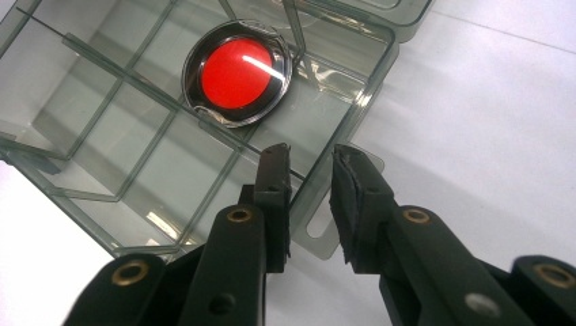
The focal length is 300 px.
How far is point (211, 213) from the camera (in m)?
0.151
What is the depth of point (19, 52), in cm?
17.3
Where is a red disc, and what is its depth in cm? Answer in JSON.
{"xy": [235, 74], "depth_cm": 15.5}
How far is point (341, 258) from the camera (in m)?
0.133
